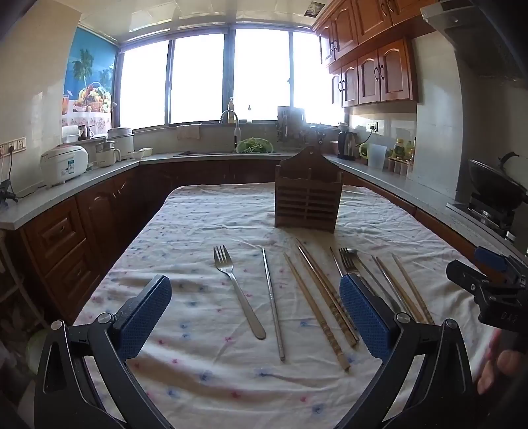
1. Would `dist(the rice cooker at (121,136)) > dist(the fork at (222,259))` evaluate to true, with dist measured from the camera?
yes
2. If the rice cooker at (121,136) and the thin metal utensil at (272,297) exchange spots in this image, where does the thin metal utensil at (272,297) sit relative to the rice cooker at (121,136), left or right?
left
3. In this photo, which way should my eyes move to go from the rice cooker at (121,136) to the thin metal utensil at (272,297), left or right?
right
